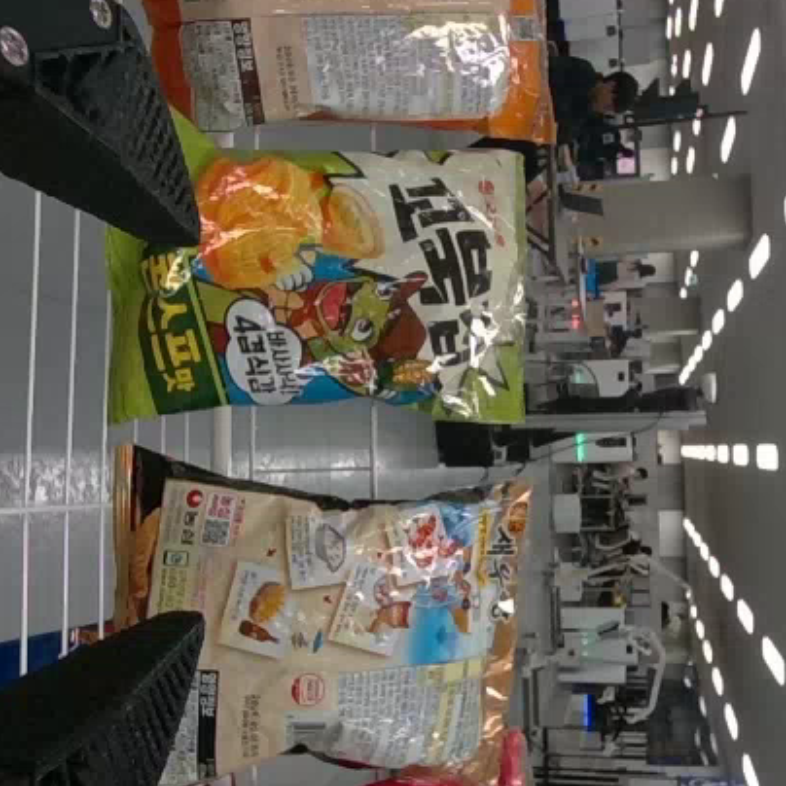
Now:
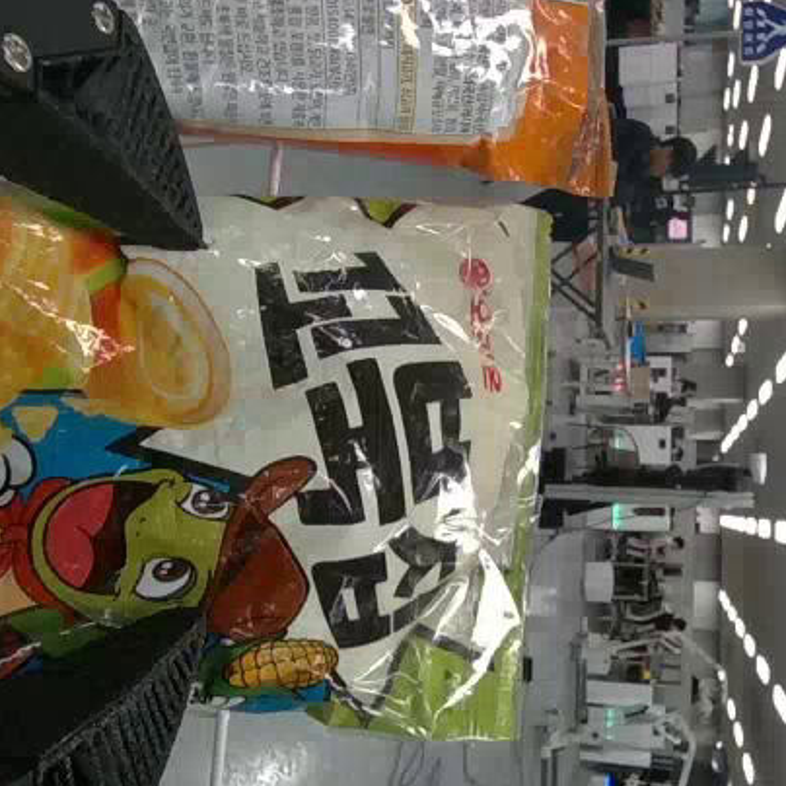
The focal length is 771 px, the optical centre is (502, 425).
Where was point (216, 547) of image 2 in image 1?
[385, 314]
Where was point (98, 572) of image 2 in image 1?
[341, 322]
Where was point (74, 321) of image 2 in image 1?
[313, 214]
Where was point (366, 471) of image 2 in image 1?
[448, 279]
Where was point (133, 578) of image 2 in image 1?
[350, 329]
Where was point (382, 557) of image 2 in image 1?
[456, 322]
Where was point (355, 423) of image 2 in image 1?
[441, 257]
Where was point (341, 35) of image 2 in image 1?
[418, 69]
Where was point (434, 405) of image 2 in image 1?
[475, 251]
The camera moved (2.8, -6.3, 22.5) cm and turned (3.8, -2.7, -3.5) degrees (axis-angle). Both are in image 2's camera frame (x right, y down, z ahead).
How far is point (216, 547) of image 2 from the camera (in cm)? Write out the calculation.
Match in image 1: (385, 314)
Lens distortion: small
With the camera's turn undone = (385, 314) rotated by (-3.8, 2.7, 3.5) degrees = (428, 361)
Disparity in x = 428 - 216 = 212 px
Pixels from centre = 428 - 502 = -74 px
Depth = (focal length × move right - pixels from centre × move ahead) / disparity = (771 × 2.8 - (-74) × 22.5) / 212 = (2158.8 - (-1665)) / 212 = 3823.8 / 212 = 18.0 cm
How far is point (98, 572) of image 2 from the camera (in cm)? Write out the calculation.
Match in image 1: (341, 322)
Lens distortion: small
With the camera's turn undone = (341, 322) rotated by (-3.8, 2.7, 3.5) degrees = (384, 366)
Disparity in x = 384 - 98 = 286 px
Pixels from centre = 384 - 502 = -118 px
Depth = (focal length × move right - pixels from centre × move ahead) / disparity = (771 × 2.8 - (-118) × 22.5) / 286 = (2158.8 - (-2655)) / 286 = 4813.8 / 286 = 16.8 cm
